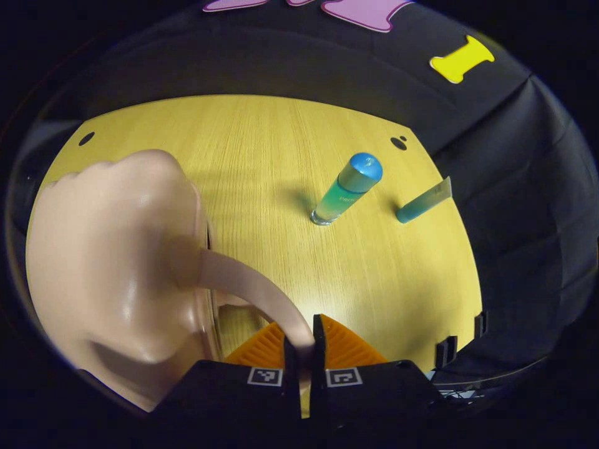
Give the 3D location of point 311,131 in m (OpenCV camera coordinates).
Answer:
(0.025, -0.235, 0.398)

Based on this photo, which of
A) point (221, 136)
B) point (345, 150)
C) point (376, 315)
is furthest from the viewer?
point (345, 150)

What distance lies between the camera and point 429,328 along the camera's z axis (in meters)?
0.278

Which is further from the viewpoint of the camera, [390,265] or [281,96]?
[281,96]

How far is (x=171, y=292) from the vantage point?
0.086 metres

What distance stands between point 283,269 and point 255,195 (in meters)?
0.133

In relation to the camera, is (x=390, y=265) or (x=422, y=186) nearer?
(x=390, y=265)

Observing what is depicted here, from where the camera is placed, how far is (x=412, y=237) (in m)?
0.352

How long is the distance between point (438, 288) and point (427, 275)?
0.051 metres

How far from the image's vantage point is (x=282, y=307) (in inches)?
3.82

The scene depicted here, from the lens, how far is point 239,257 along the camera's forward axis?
25.4 cm

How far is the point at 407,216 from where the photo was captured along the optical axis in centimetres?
34.1

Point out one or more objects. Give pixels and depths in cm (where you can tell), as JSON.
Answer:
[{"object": "teal tube", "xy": [422, 201], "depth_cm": 30.0}, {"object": "teal bottle", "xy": [344, 190], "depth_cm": 21.6}, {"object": "pink suitcase", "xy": [113, 262]}]

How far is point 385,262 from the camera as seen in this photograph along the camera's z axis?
311 millimetres

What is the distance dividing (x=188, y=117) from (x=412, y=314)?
63.1 centimetres

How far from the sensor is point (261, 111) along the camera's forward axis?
1.267 feet

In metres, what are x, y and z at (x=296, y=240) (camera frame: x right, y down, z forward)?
(-0.005, 0.026, 0.286)

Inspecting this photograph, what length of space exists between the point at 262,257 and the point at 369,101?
0.554 metres
